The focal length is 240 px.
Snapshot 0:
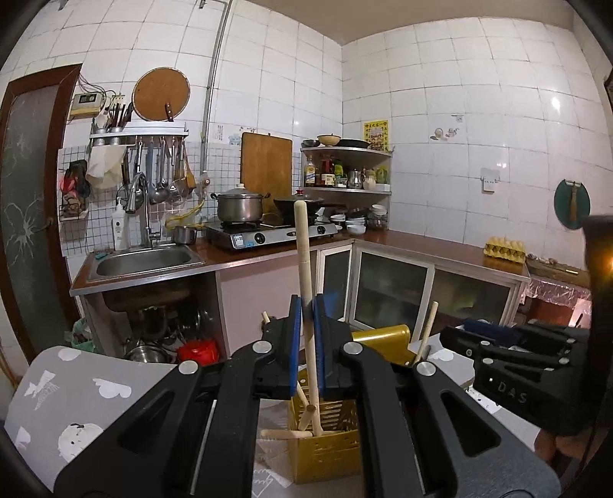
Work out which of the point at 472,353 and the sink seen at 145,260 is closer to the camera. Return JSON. {"estimate": "point at 472,353"}
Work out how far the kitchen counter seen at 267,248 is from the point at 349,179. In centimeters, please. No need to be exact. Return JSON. {"estimate_cm": 98}
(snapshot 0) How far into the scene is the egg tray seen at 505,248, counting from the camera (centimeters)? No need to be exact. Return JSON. {"estimate_cm": 102}
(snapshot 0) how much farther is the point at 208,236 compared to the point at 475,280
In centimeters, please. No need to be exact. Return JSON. {"estimate_cm": 25}
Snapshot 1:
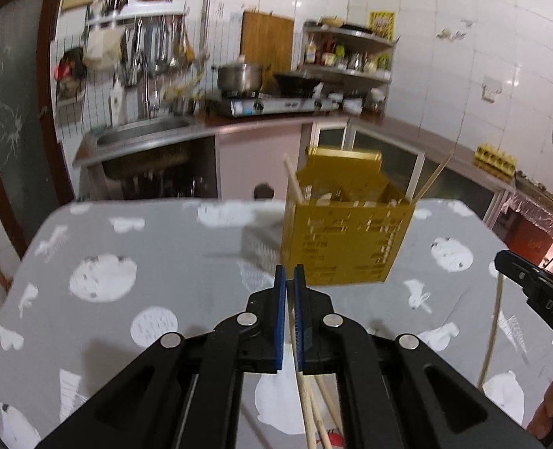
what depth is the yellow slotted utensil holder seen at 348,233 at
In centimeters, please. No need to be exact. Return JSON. {"estimate_cm": 27}
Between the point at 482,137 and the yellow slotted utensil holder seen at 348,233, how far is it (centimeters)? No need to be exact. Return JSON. {"estimate_cm": 170}
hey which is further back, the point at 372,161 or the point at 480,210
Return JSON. {"estimate": "point at 480,210"}
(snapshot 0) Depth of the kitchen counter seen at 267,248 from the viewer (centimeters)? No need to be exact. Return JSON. {"estimate_cm": 113}
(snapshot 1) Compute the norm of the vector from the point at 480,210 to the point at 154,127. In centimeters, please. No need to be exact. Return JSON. {"estimate_cm": 173}
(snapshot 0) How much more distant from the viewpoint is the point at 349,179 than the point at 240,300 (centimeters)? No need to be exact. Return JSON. {"estimate_cm": 73}
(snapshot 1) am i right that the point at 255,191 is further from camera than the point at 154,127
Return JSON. {"estimate": true}
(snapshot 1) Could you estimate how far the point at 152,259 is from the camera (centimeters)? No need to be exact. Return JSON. {"estimate_cm": 33}
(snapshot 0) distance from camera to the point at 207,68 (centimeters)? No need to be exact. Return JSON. {"estimate_cm": 113}
